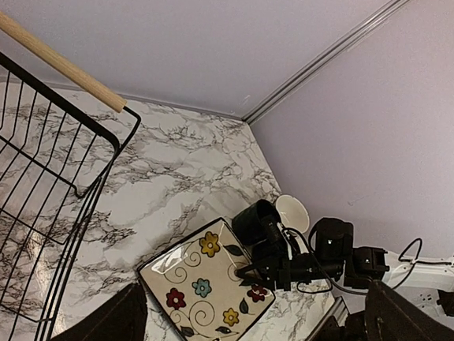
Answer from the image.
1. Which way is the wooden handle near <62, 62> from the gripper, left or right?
left
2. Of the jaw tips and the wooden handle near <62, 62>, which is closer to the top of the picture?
the wooden handle near <62, 62>
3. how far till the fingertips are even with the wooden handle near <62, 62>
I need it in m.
around 0.210 m
